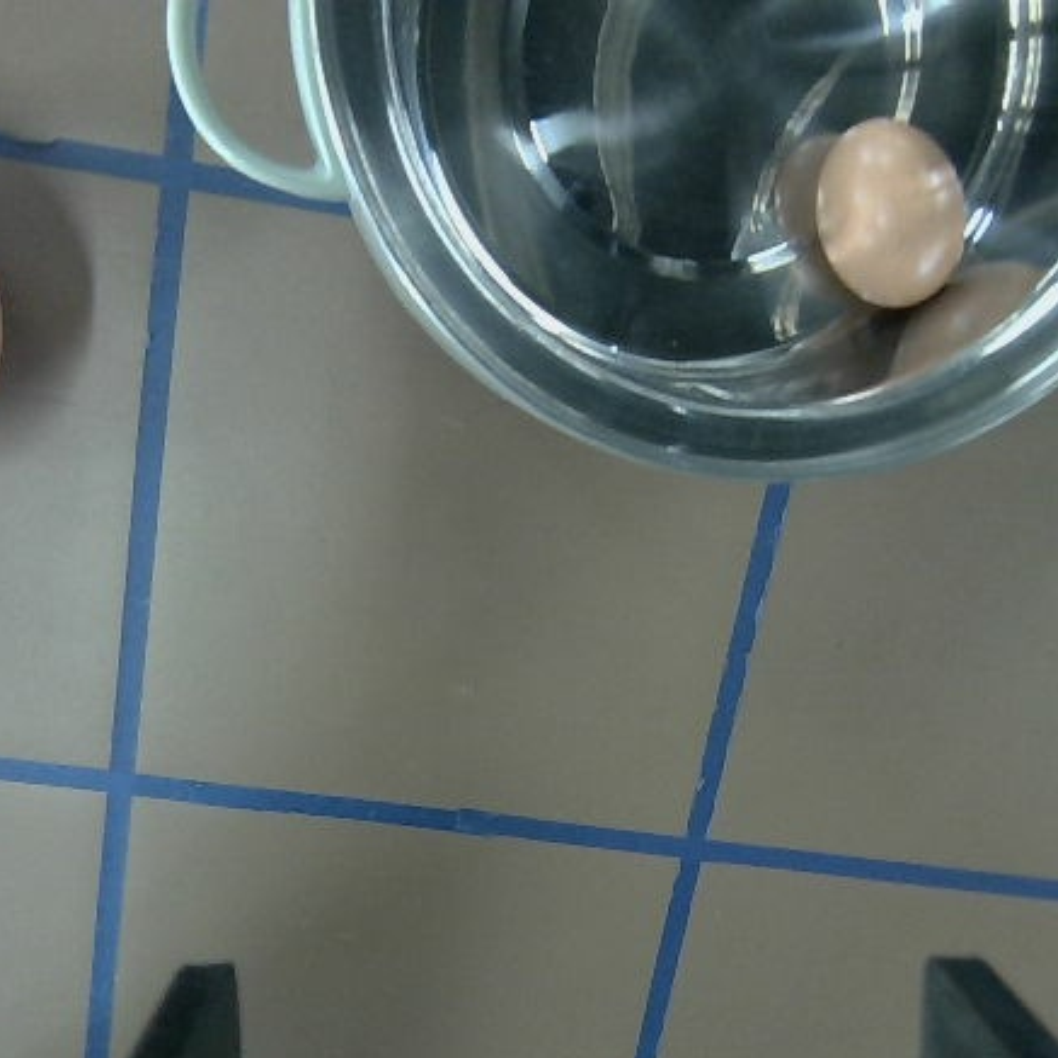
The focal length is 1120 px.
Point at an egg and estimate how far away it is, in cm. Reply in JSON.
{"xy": [892, 192], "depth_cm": 33.9}
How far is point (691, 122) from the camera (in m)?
0.366
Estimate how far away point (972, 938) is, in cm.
48.6
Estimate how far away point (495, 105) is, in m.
0.348
